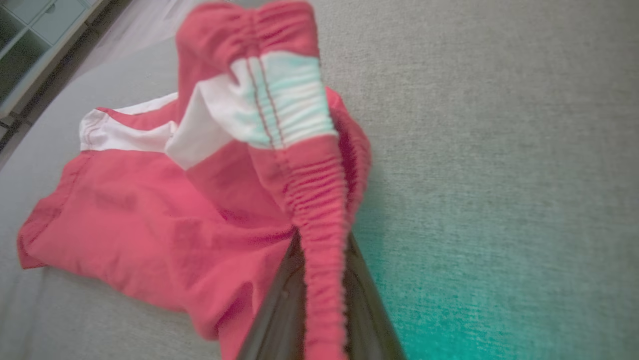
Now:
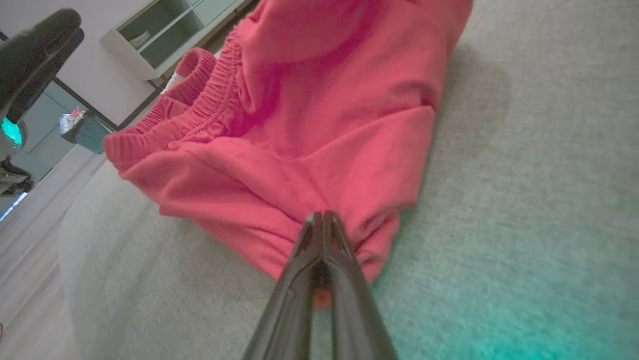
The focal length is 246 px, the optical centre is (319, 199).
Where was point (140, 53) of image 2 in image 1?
out of view
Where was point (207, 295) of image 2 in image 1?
[70, 315]
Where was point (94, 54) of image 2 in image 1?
out of view
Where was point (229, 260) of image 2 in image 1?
[79, 288]
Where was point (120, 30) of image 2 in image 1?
out of view
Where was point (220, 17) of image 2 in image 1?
[68, 33]
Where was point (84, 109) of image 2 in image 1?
out of view
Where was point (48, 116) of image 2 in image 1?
out of view
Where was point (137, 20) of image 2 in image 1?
out of view
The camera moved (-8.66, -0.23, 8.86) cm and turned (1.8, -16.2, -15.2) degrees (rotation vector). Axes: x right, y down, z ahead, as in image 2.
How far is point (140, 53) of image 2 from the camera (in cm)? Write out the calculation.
Same point in image 1: out of view, so can't triangulate
Depth by eye: about 164.7 cm
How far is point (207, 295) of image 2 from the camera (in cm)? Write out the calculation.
Same point in image 1: (70, 315)
Lens distortion: too large to triangulate
Depth by eye: about 12.5 cm
